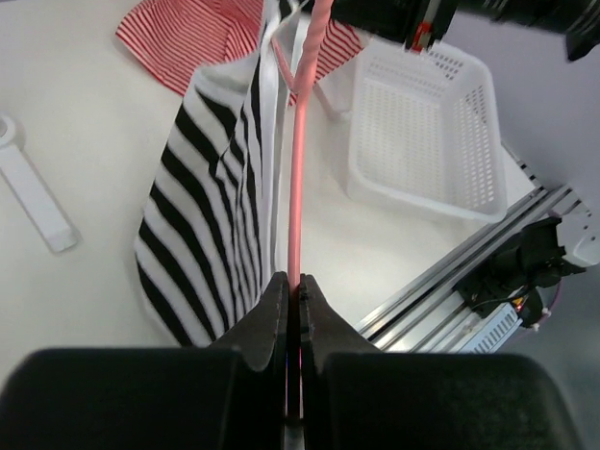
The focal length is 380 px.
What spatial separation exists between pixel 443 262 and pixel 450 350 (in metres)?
0.146

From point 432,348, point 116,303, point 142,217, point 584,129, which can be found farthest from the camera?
point 584,129

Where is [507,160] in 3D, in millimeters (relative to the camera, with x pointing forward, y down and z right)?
(782, -137, 436)

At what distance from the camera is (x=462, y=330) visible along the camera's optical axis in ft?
1.917

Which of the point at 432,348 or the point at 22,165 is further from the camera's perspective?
the point at 432,348

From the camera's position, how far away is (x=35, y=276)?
0.450 metres

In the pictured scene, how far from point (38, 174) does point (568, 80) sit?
0.910 metres

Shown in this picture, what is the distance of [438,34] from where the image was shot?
0.802 feet

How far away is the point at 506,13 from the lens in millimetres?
239

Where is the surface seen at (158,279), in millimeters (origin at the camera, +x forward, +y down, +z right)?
(482, 70, -183)

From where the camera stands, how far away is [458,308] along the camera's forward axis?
59.8cm

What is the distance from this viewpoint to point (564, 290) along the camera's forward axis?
678mm

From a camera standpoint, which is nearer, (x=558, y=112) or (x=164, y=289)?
(x=164, y=289)

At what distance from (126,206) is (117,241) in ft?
0.172

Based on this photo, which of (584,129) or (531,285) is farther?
(584,129)

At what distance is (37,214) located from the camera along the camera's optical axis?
0.458m

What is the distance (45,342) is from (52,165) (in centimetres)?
23.3

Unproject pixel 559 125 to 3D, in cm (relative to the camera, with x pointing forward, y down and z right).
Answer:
(75.6, -20.3, 52.9)

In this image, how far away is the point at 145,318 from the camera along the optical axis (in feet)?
1.532

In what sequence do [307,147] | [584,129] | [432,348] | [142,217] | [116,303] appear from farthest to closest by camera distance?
[584,129] → [307,147] → [432,348] → [142,217] → [116,303]

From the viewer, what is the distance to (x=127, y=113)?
567 millimetres

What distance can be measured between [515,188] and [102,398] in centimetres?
85.9

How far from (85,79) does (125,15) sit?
0.403ft
